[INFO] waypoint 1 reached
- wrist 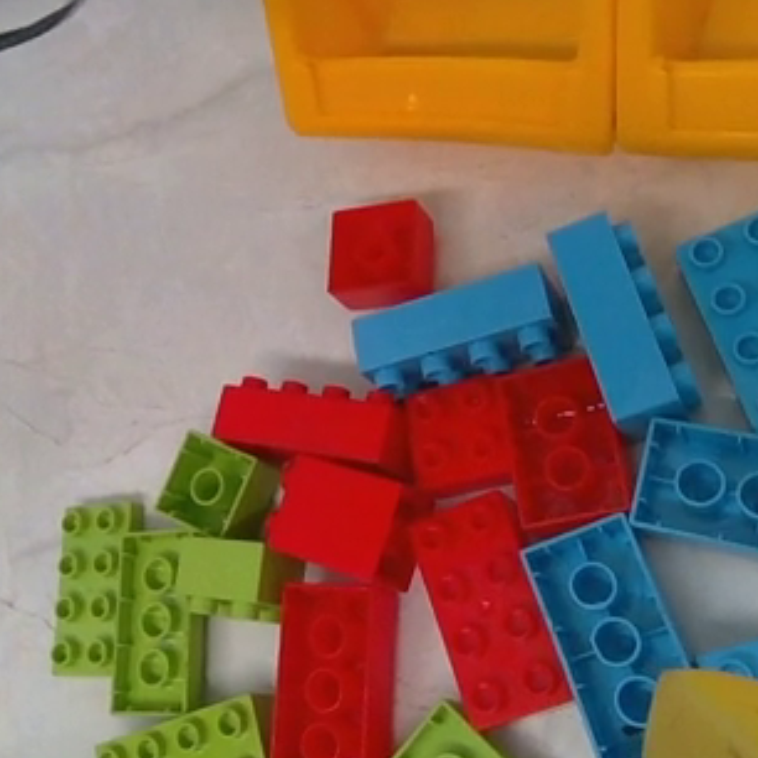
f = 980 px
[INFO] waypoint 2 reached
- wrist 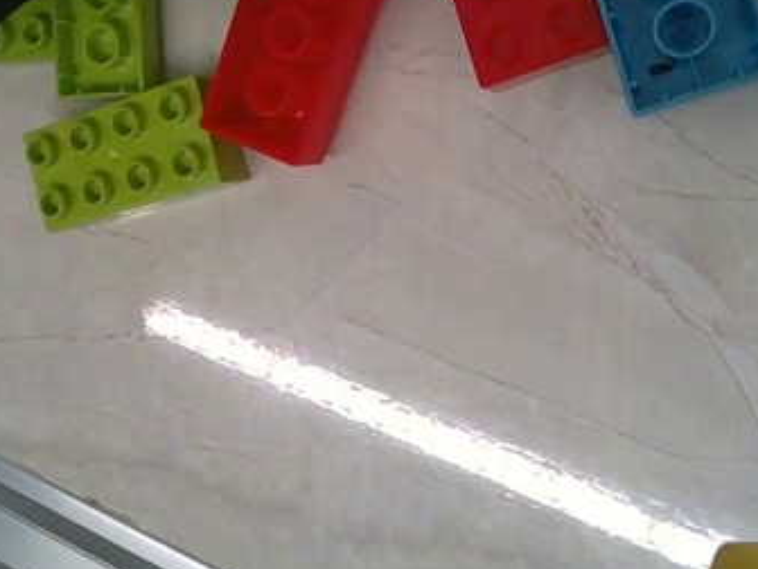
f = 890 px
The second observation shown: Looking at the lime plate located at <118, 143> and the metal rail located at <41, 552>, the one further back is the metal rail.
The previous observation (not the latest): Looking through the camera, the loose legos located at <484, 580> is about twenty-nine centimetres away.
